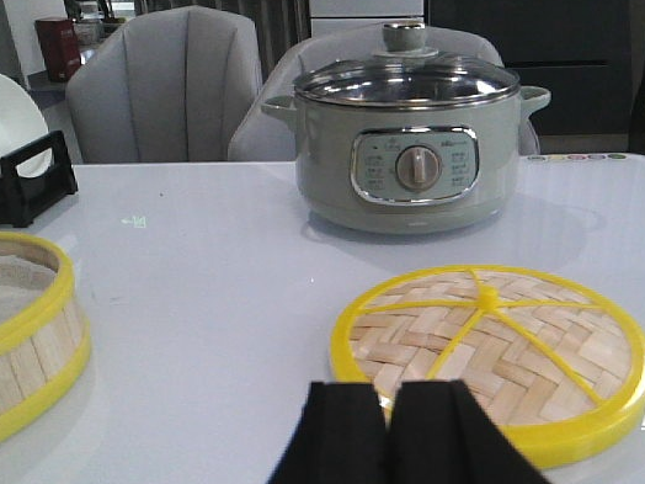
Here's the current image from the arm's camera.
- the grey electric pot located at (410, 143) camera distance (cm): 55.1
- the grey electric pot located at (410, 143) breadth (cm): 22.7
